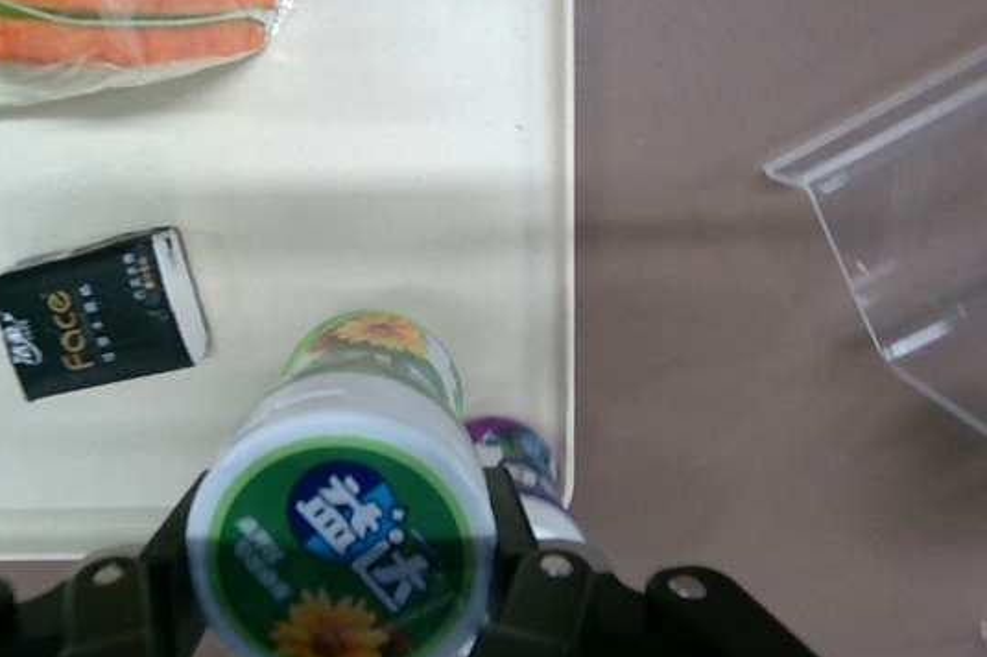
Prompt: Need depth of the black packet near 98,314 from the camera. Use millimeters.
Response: About 269 millimeters

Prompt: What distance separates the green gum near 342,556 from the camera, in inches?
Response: About 4.7 inches

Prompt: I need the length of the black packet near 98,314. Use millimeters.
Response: About 74 millimeters

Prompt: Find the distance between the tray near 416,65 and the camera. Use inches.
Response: About 10.8 inches

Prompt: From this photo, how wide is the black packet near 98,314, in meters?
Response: About 0.053 meters

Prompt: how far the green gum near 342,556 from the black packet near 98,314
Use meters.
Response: About 0.185 meters

